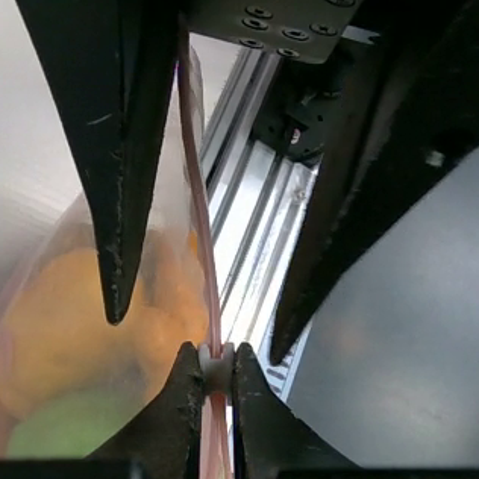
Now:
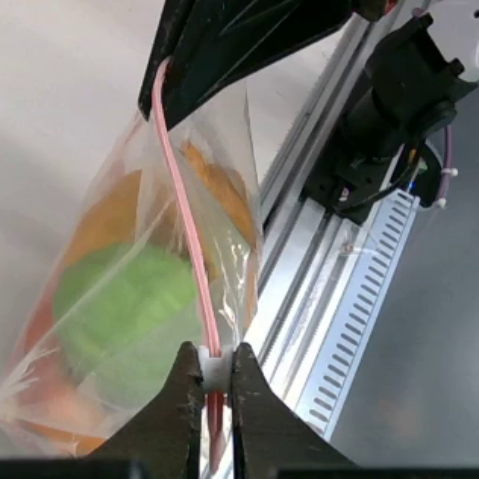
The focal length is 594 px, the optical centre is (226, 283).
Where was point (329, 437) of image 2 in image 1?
[287, 392]
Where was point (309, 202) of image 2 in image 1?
[258, 145]
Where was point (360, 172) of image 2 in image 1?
[310, 109]
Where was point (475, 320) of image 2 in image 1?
[425, 260]
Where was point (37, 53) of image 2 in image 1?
out of view
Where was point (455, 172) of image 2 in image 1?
hidden
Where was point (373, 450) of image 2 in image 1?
[329, 401]
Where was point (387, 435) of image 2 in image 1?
[342, 385]
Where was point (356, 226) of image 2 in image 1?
[308, 170]
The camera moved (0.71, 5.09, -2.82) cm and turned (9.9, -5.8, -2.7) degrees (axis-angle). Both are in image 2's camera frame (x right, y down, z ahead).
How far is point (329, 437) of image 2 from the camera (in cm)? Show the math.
In image 1: (287, 392)
Lens distortion: small
Corrected for the turn = (287, 392) rotated by (-9.9, 5.8, 2.7) degrees = (345, 510)
Shift in y = 510 - 437 = 73 px
Pixels from centre = 510 - 283 = 227 px
Depth = (focal length * move down - pixels from centre * move ahead) / shift = (594 * 5.09 - 227 * (-2.82)) / 73 = (3023.46 - (-640.14)) / 73 = 3663.6 / 73 = 50.2 cm
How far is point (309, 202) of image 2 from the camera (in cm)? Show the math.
In image 1: (258, 145)
Lens distortion: small
Corrected for the turn = (258, 145) rotated by (-9.9, 5.8, 2.7) degrees = (321, 252)
Shift in y = 252 - 202 = 50 px
Pixels from centre = 252 - 283 = -31 px
Depth = (focal length * move down - pixels from centre * move ahead) / shift = (594 * 5.09 - (-31) * (-2.82)) / 50 = (3023.46 - 87.42) / 50 = 2936.04 / 50 = 58.7 cm
